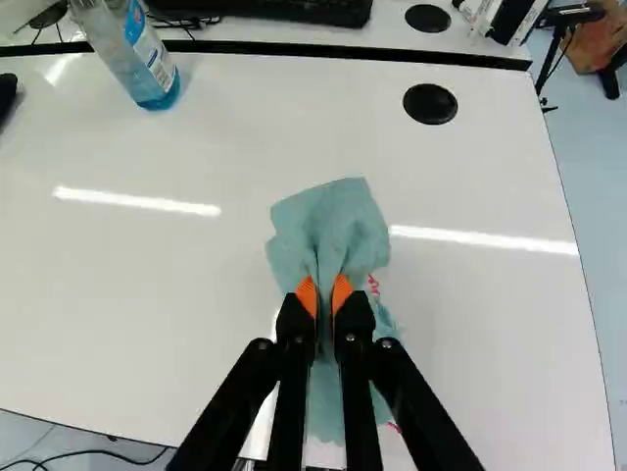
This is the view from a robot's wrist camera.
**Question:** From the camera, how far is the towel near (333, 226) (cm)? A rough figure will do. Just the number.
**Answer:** 16

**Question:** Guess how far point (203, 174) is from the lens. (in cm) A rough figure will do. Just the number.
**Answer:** 35

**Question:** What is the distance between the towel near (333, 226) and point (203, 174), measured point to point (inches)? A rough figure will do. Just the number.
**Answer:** 11

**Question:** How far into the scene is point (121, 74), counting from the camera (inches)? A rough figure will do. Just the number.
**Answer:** 13

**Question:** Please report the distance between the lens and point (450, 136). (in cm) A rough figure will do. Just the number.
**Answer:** 37

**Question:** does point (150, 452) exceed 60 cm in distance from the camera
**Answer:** yep

